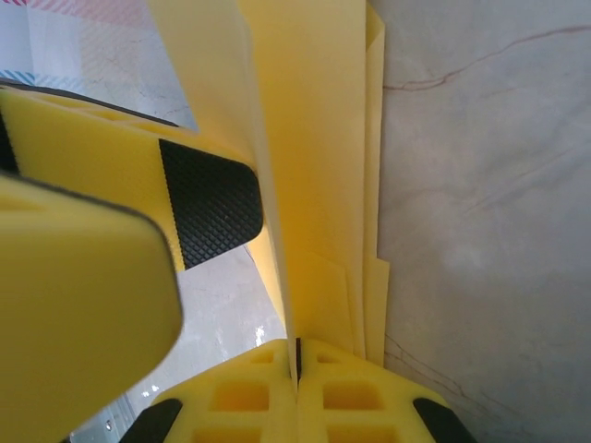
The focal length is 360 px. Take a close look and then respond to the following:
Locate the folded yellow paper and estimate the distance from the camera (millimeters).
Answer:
[323,185], 81 millimeters

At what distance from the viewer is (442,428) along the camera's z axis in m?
0.054

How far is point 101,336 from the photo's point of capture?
0.033 m

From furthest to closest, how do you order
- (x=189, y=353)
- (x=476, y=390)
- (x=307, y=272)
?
(x=189, y=353) → (x=307, y=272) → (x=476, y=390)

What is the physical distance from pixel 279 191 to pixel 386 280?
0.035 m

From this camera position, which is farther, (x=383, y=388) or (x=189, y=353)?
(x=189, y=353)

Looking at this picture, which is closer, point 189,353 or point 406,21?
point 406,21

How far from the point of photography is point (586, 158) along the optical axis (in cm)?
4.7

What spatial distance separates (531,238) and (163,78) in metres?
0.146

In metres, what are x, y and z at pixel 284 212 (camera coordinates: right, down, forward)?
(-0.002, -0.003, 0.092)

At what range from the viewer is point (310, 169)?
0.083m

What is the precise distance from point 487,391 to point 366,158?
4.8 centimetres

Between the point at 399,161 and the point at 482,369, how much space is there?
0.130 ft

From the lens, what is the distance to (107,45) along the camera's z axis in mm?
207

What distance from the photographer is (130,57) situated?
0.179 metres

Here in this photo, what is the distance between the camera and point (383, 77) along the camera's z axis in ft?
0.228

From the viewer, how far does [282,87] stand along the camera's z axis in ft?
0.283

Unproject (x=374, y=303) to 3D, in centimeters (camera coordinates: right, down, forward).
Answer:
(1.8, 1.7, 7.7)
